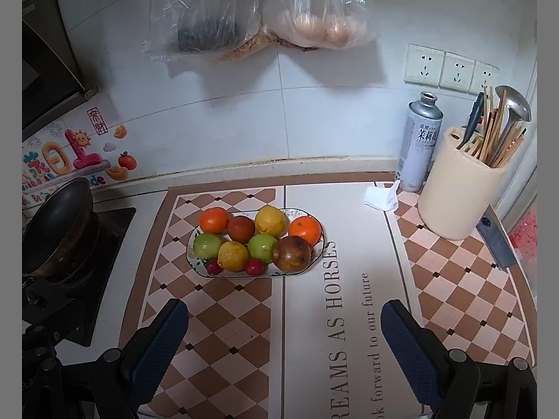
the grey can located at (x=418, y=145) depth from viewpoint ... 19 in
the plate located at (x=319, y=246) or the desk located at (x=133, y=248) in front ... the plate
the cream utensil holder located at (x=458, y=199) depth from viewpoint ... 16 in
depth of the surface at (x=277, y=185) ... 25 in
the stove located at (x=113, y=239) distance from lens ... 23 in
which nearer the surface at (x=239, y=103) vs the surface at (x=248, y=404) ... the surface at (x=248, y=404)
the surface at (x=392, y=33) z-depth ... 15 in
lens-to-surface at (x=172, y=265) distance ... 20 in
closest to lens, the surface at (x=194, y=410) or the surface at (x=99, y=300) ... the surface at (x=194, y=410)
